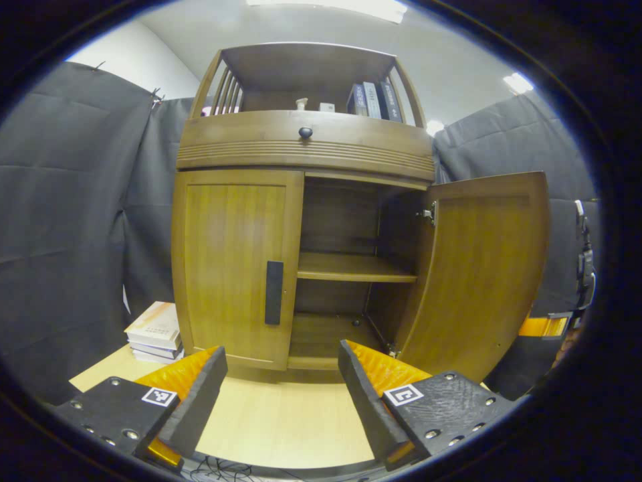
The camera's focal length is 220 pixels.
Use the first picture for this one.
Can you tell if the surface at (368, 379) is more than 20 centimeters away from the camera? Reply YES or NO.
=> NO
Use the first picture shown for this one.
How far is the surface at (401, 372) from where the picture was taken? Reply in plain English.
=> The surface at (401, 372) is at a depth of 8 centimeters.
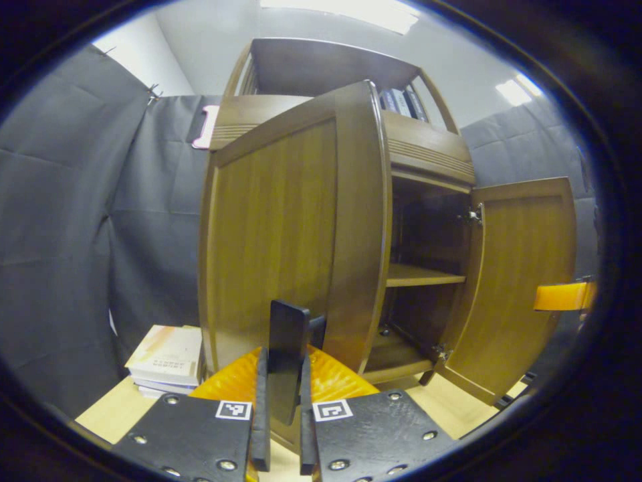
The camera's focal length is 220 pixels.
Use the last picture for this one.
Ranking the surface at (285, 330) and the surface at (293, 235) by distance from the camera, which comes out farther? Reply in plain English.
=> Of the surface at (285, 330) and the surface at (293, 235), the more distant from the viewpoint is the surface at (293, 235).
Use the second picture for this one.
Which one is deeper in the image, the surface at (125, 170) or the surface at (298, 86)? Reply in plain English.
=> In terms of distance to the camera, between the surface at (298, 86) and the surface at (125, 170) the larger belongs to the surface at (125, 170).
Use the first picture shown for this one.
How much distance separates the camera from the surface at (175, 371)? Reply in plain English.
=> The surface at (175, 371) lies at roughly 7 centimeters from the camera.
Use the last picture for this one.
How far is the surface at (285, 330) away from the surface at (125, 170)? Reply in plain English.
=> The surface at (285, 330) and the surface at (125, 170) are 90 centimeters apart.
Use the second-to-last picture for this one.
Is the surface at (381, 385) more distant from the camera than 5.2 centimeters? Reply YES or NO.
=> YES
